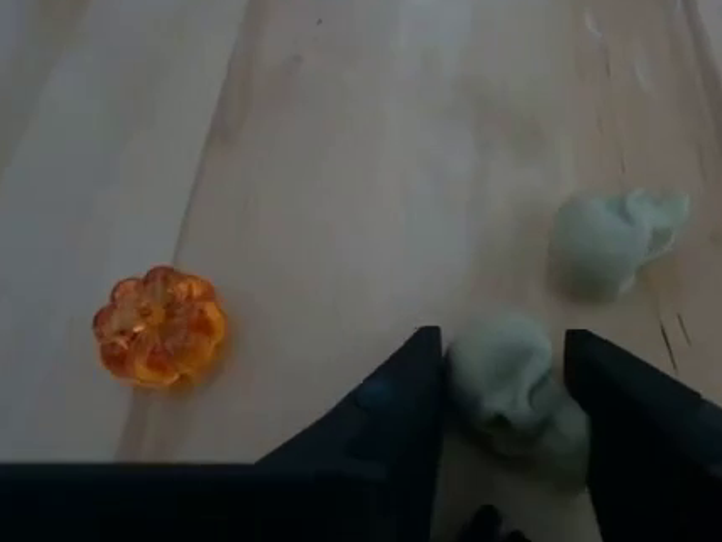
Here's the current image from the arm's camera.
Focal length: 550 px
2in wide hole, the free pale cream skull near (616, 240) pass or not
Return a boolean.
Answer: True
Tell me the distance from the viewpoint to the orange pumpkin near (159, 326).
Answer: Roughly 9.8cm.
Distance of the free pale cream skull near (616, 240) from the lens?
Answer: 10.5cm or so.
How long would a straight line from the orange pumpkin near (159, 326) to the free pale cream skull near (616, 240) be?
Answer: My estimate is 8.5cm.
